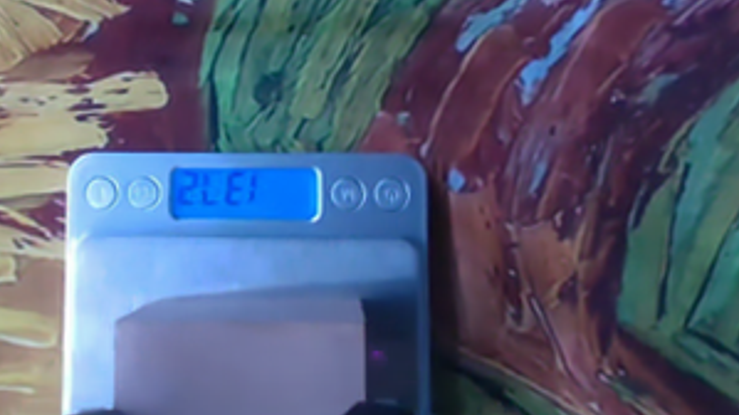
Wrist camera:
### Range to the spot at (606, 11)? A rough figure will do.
Roughly 33 cm

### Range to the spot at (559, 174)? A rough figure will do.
Roughly 33 cm

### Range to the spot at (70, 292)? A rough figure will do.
Roughly 31 cm

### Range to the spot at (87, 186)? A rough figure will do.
Roughly 32 cm

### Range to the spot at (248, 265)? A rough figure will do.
Roughly 31 cm

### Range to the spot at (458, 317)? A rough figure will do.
Roughly 33 cm

